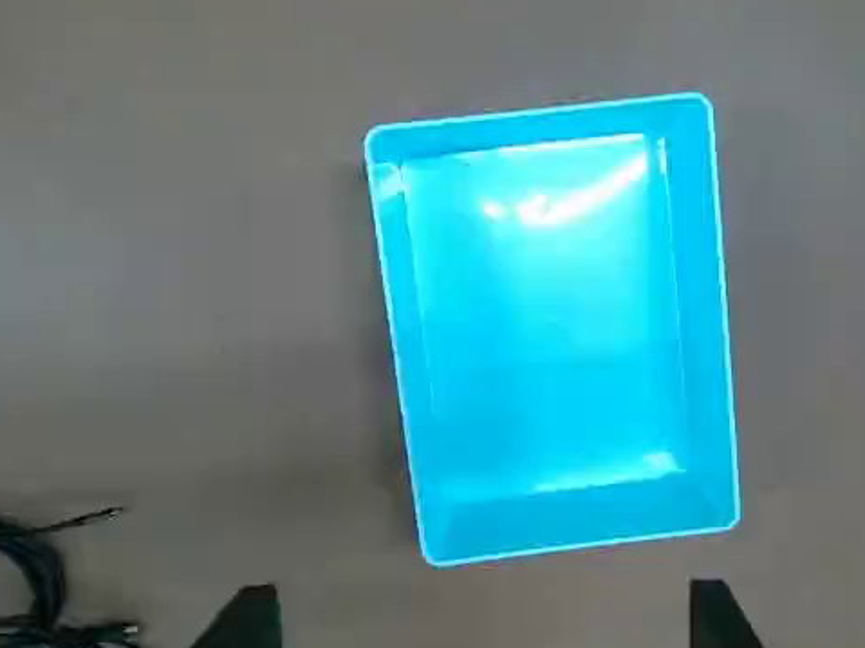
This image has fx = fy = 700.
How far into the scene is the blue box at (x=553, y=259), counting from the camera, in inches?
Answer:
23.1
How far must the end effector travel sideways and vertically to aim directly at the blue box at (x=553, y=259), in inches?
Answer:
1.1 right, then 2.9 up
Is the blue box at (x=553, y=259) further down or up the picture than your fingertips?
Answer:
up
